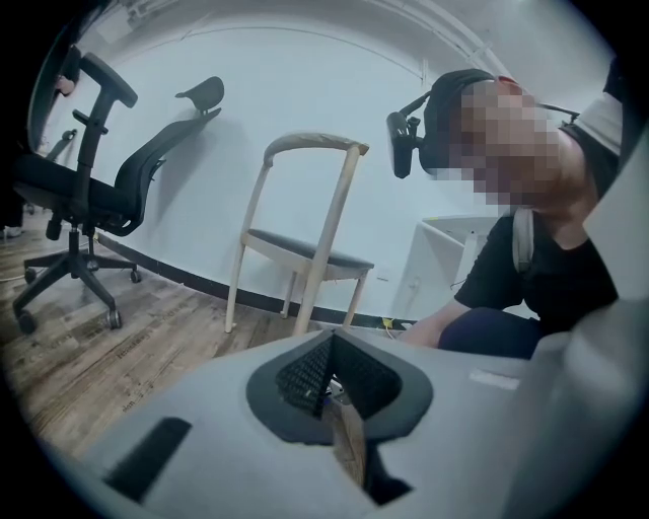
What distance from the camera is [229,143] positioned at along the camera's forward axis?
63.8cm

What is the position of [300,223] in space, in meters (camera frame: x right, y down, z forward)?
(-0.139, -0.176, 0.773)

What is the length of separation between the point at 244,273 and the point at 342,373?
2.627 feet

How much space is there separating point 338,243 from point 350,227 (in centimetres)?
11.2

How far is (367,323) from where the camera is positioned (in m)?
0.919

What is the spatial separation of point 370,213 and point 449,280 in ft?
2.843

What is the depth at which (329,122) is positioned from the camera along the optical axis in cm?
71.8

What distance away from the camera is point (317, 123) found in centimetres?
70.8

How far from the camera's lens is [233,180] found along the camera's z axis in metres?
0.678

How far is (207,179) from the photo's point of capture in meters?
0.645

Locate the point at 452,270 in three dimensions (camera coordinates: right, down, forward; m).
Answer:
(0.994, 0.101, 1.015)

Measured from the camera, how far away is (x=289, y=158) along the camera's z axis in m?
0.715

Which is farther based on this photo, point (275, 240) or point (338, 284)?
point (338, 284)

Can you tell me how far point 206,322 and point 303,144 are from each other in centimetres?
72.9

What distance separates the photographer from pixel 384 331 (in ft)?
3.012

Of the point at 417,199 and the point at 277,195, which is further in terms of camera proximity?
the point at 417,199

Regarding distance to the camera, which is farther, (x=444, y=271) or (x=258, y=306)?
(x=444, y=271)

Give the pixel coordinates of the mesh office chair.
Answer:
[92, 183]
